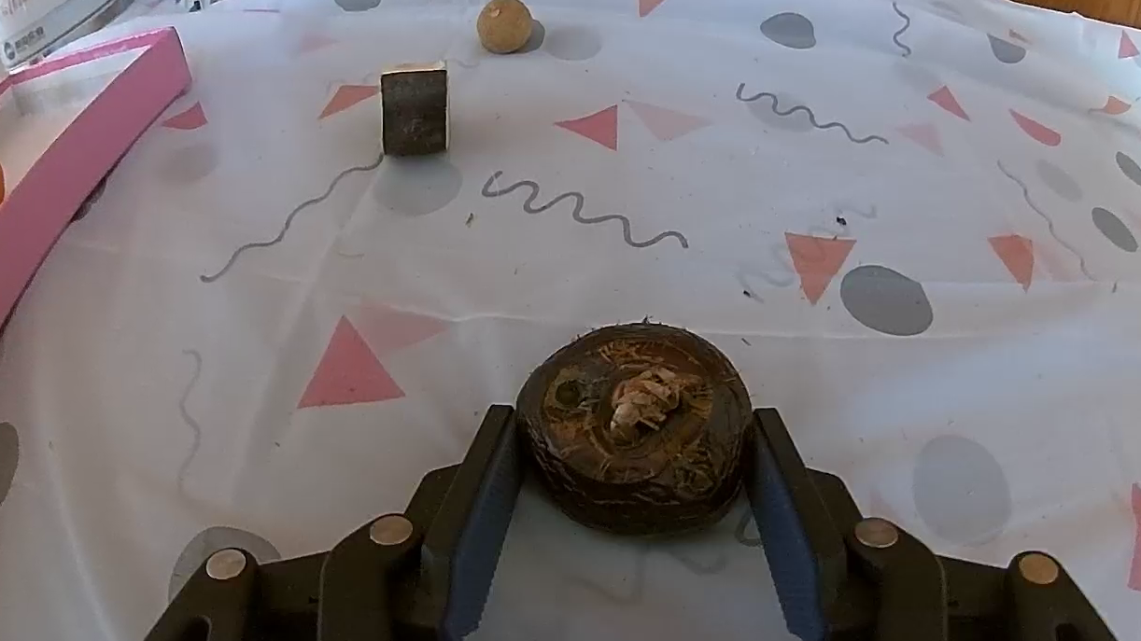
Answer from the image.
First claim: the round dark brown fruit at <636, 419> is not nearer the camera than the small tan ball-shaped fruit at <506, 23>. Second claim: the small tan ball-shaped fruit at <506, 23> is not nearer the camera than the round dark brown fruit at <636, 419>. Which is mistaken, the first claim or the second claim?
the first claim
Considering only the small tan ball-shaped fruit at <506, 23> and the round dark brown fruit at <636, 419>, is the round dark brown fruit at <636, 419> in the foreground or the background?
the foreground
